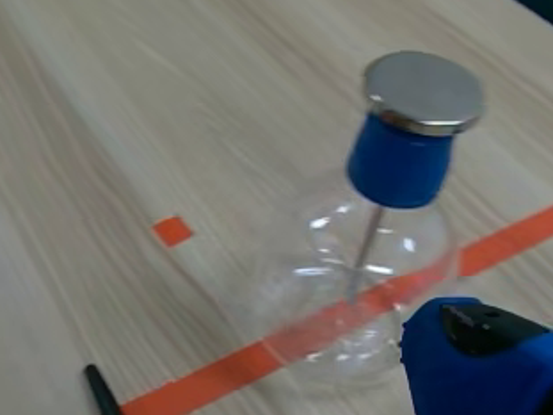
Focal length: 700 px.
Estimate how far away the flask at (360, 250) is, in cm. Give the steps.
True size: about 16.1 cm
Edges: (289, 363), (472, 73)
Apparent size = sqrt((472 - 289)^2 + (363 - 73)^2) = 343 px
Distance = focal length * true size / apparent size = 700 * 16.1 / 343 = 32.9 cm
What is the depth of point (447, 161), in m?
0.274
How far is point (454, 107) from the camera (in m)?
0.255
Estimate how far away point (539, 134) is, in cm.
48.8
